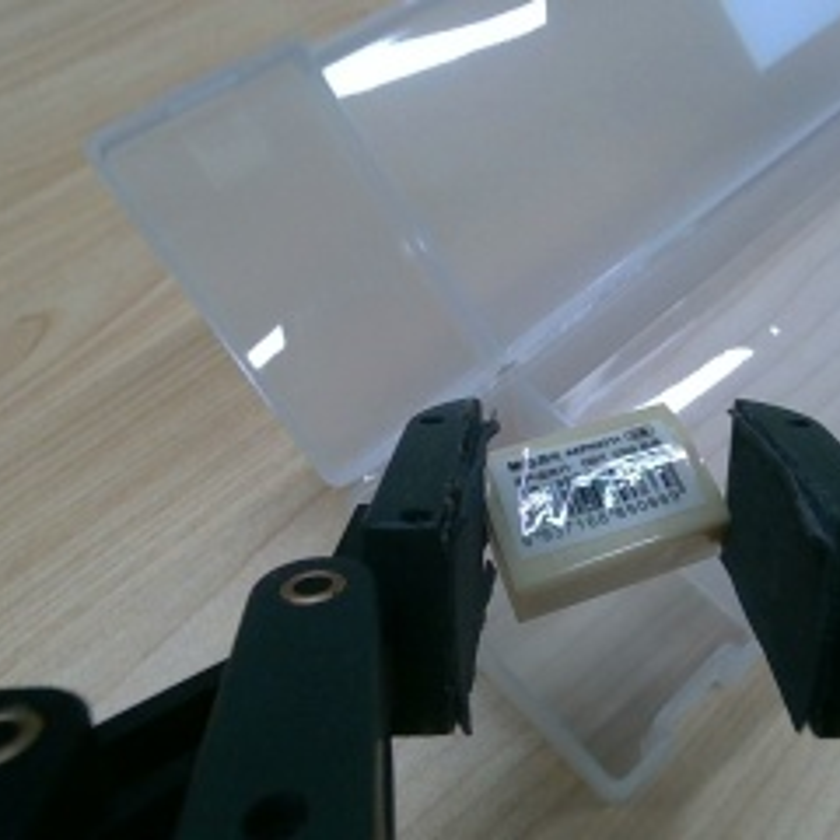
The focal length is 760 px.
**teleop here, will the eraser at (607, 505) fit between the pads at 5.2 centimetres open? Yes or no?**
Yes.

**How far back from the lens is the box at (572, 208)?**
That's 16.5 centimetres.

**So how far is the box at (572, 208) from the eraser at (607, 505)?**
Best guess: 9.1 centimetres.

